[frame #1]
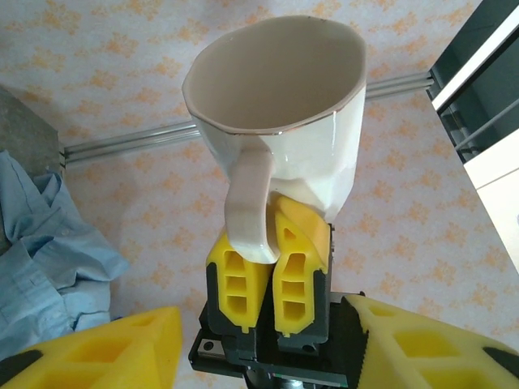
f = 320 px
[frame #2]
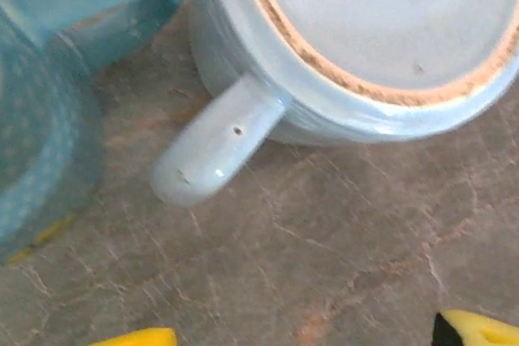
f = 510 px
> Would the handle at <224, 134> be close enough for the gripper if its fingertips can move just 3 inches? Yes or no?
yes
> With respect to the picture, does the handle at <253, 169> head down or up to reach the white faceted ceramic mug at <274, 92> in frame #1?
up
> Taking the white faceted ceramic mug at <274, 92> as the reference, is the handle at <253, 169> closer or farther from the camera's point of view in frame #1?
closer
